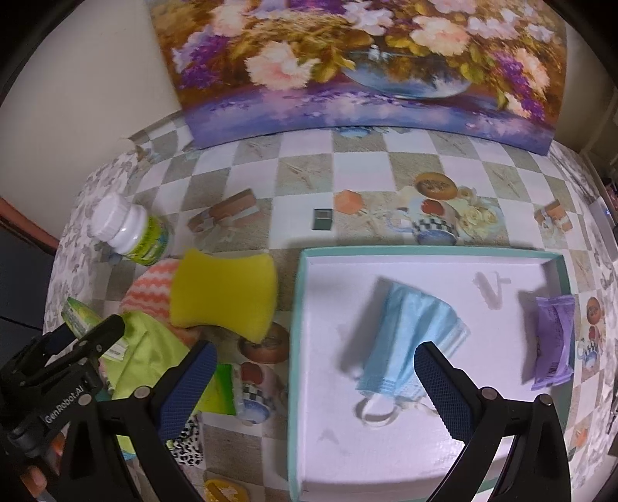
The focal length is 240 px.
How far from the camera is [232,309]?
0.184 metres

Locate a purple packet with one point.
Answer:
[553, 342]

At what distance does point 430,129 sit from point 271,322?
0.317 m

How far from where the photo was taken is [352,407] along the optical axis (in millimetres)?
175

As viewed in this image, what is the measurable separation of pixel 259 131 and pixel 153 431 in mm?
343

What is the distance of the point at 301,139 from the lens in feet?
0.910

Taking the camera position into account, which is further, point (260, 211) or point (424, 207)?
point (260, 211)

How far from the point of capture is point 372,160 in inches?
9.85

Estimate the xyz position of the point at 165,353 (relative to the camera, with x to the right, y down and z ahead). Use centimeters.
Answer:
(-12.3, 6.8, 16.2)

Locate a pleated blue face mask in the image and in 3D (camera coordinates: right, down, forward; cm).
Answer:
(410, 332), at (7.3, 4.6, 16.4)

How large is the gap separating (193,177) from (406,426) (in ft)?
1.277

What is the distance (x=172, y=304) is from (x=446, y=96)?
1.305 ft

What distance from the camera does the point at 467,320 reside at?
0.181 metres

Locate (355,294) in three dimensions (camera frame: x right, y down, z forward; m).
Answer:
(0.037, 0.020, 0.205)

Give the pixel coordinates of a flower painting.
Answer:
(367,66)

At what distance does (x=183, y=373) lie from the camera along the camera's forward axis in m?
0.074

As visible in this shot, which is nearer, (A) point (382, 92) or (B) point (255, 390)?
(B) point (255, 390)

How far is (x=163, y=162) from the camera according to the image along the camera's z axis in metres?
0.321

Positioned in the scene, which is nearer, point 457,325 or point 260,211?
point 457,325

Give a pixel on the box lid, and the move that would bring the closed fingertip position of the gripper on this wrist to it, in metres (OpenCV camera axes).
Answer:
[425,253], offset (0.096, -0.052, 0.059)

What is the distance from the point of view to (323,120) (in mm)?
268
